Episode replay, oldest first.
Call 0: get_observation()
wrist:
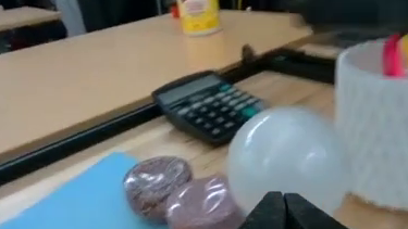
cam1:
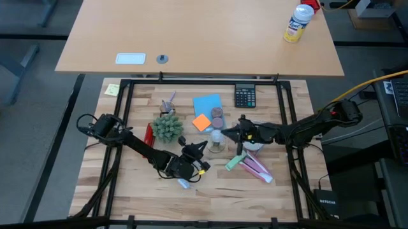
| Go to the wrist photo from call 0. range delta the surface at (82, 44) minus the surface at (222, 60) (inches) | 14.3 |
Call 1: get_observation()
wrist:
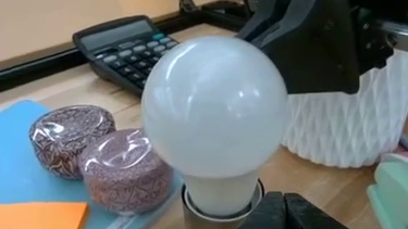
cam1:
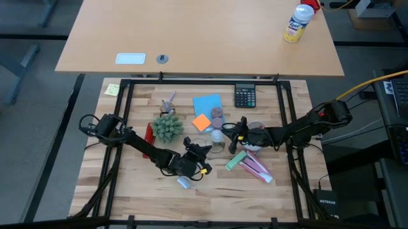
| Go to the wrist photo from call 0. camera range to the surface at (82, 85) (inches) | 29.1 |
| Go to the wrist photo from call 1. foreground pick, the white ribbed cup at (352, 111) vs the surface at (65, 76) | white ribbed cup at (352, 111) |
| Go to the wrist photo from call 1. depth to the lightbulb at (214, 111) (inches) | 4.0 |
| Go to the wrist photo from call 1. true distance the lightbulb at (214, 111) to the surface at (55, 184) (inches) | 8.7 |
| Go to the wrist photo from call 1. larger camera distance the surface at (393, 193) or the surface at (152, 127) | surface at (393, 193) |
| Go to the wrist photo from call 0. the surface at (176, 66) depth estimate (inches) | 30.0 |
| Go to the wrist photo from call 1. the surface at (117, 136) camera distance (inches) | 10.3 |
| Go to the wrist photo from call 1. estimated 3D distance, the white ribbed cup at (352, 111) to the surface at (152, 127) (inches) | 7.5 |
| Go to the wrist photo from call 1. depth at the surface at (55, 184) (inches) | 11.1 |
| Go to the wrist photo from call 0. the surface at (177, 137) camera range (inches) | 18.7 |
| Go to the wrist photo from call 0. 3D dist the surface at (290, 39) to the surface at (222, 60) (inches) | 7.8 |
